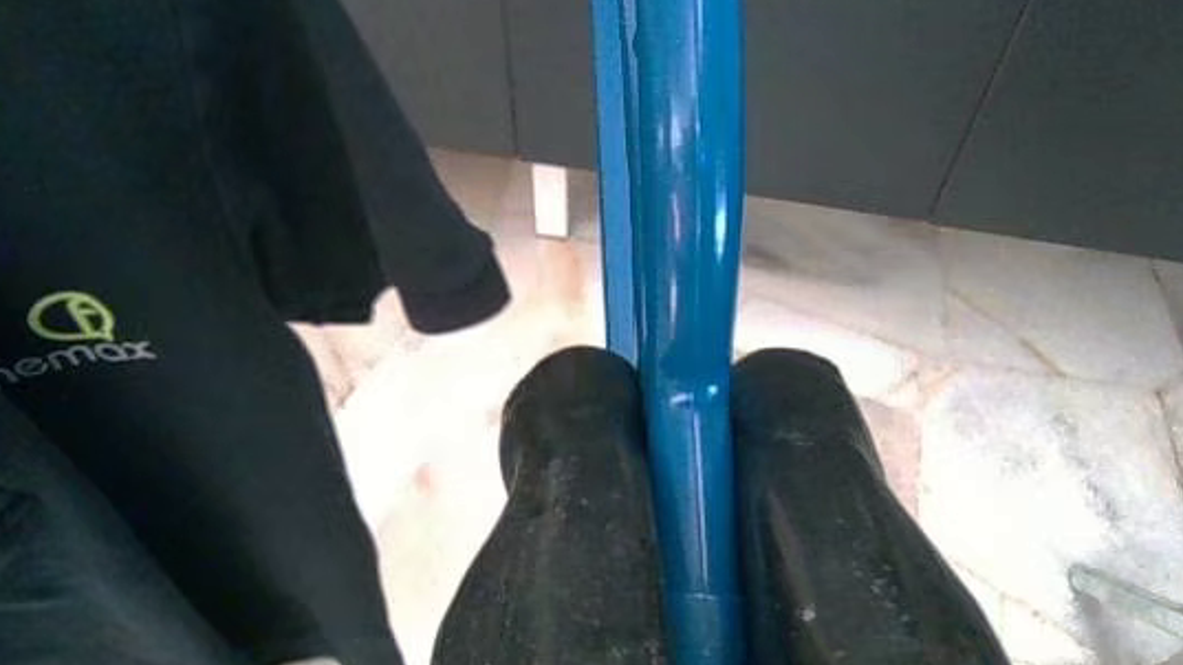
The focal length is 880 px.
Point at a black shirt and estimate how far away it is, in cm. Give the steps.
Position in the image: (100, 333)
Endpoints: (18, 403), (371, 64)
Apparent size = √((371 − 18)² + (403 − 64)²) = 489 px
Physical size ≈ 17.9 cm
Depth = focal length × physical size ÷ apparent size = 880 × 17.9 ÷ 489 = 32.2 cm
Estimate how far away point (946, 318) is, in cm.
98.9
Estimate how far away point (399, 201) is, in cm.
33.0
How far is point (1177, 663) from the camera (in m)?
0.785
